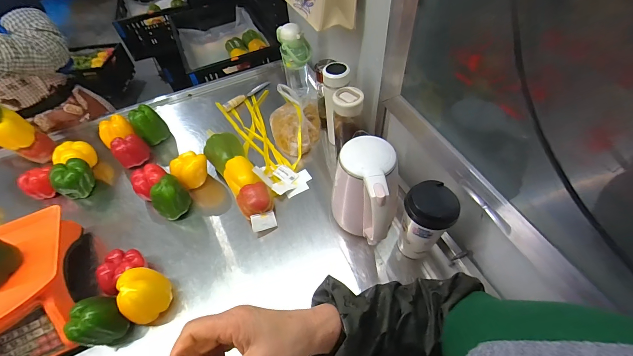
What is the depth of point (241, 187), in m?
0.714
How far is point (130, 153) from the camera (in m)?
0.815
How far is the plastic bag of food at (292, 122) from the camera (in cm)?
87.2
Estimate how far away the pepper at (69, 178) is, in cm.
79.4
